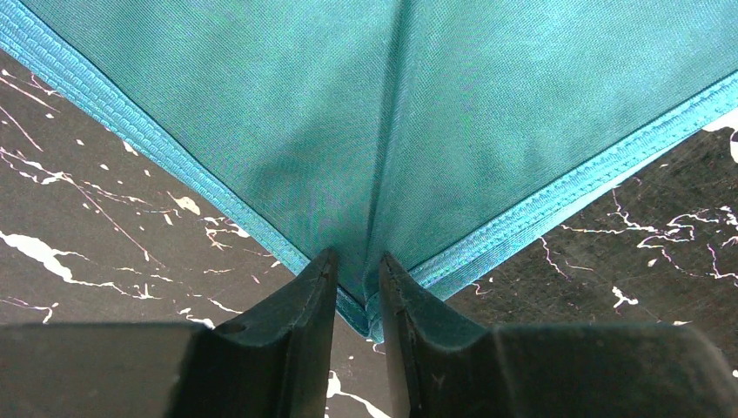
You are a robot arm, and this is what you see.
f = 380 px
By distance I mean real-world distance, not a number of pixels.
Please compute the straight-line distance between the point at [538, 128] and the point at [620, 178].
3.5 cm
Can you tell how far the point at [538, 128] is from the camera?
12.2 cm
what is distance of the point at [335, 188] to the camera
13.4 cm
What is the depth value of the point at [472, 246]?
14.1 cm
